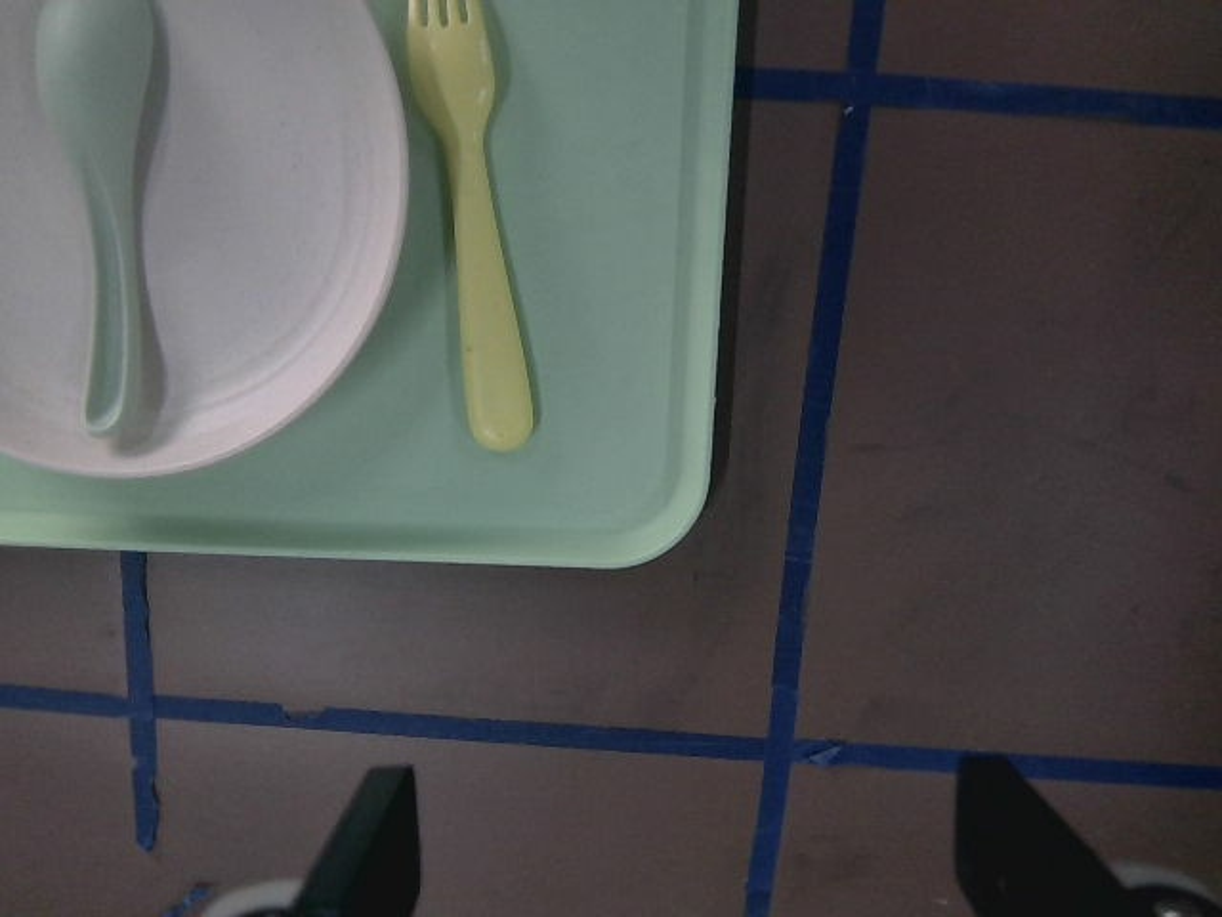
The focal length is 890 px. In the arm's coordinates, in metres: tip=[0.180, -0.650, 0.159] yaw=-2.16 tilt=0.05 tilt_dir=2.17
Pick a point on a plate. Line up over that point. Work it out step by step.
Plate: pixel (273, 157)
Where the gripper would land: (659, 556)
Error right in the picture: about -0.122 m
Error up in the picture: about 0.137 m
Picture right, in the arm's axes = (cos(yaw), sin(yaw)) = (cos(-2.16), sin(-2.16)) = (-0.556, -0.831)
Picture up, in the arm's axes = (-sin(yaw), cos(yaw)) = (0.831, -0.556)
Move = error right * picture right + error up * picture up = -0.122 * (-0.556, -0.831) + 0.137 * (0.831, -0.556) = (0.182, 0.025) m
Goal = tip + move = (0.180, -0.650) + (0.182, 0.025) = (0.362, -0.625) m
Distance to move = sqrt(0.182^2 + 0.025^2) = 0.184 m
Already lined up (within 0.02 m)? 0.184 >= 0.02, so no
